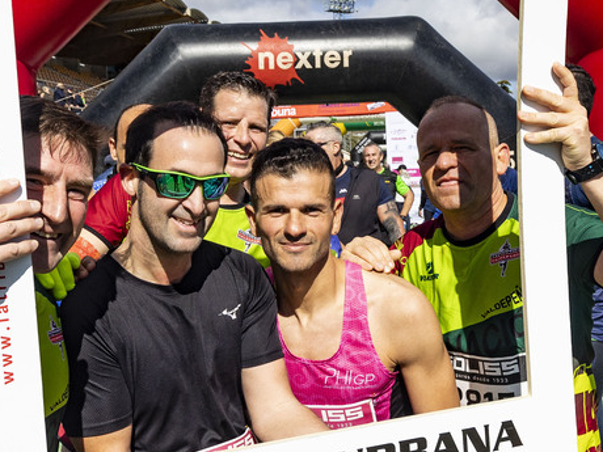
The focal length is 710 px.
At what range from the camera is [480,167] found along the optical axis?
2230mm

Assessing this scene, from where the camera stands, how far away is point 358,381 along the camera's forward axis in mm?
2022

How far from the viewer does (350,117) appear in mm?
18974

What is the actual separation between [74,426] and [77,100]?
1023 centimetres

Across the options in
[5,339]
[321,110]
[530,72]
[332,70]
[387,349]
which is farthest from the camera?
[321,110]

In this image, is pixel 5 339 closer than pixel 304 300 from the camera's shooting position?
Yes

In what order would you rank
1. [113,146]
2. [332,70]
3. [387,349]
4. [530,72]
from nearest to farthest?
[530,72] < [387,349] < [113,146] < [332,70]

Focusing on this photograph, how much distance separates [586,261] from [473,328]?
41cm

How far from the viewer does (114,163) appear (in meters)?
3.91

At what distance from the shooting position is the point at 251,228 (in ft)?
12.0

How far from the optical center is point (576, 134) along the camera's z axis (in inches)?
60.4

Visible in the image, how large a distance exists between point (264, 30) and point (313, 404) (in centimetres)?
512

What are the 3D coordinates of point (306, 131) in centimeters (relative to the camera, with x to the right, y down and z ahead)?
(3, -105, 782)

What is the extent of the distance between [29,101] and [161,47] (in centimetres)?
500

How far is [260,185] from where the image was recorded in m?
2.01

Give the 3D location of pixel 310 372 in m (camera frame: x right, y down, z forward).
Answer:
(0.02, 0.41, 2.03)

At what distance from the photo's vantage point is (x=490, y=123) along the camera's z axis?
2360 millimetres

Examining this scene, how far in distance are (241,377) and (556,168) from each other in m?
0.92

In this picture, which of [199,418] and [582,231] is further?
[582,231]

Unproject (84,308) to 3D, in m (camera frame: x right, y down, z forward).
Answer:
(-0.53, 0.20, 1.72)

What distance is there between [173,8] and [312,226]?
869 cm

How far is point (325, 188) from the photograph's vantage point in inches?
79.5

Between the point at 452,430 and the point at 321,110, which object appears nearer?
the point at 452,430
